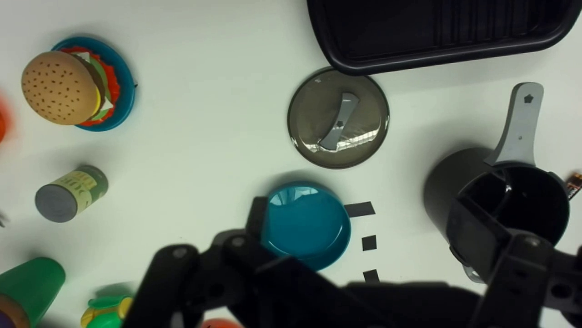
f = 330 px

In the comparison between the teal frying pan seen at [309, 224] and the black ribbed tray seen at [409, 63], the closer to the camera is the black ribbed tray.
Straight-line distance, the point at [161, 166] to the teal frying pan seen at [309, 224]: 19.1 cm.
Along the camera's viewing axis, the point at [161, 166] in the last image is 39.5 cm out.
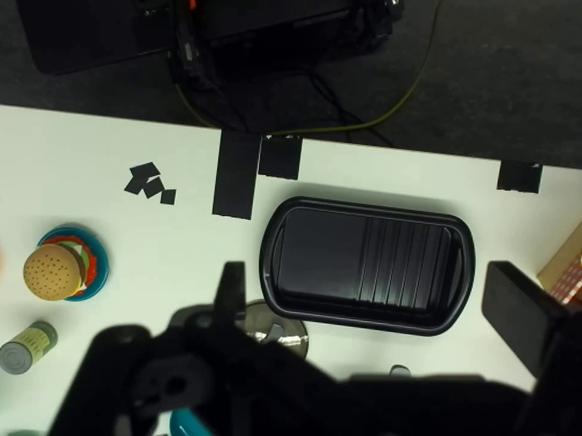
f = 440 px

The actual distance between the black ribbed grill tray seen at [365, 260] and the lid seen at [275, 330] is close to 14.9 cm.
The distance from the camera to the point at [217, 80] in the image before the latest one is 36.2 cm.
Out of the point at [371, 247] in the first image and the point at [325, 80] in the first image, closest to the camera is the point at [325, 80] in the first image.
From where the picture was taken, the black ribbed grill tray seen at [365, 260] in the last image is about 55.9 cm away.
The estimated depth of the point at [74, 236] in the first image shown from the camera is 42.8 cm.
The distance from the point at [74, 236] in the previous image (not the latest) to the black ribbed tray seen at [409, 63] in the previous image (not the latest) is 44.7 cm.
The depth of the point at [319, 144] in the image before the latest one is 37.9 cm.
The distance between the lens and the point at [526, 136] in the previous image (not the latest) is 30.5 cm.
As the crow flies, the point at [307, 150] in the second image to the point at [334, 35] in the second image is 74.3 cm.
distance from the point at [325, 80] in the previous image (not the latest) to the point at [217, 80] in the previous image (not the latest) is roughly 11.7 cm
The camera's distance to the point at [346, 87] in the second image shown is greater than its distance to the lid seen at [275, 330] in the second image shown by 72.9 cm.
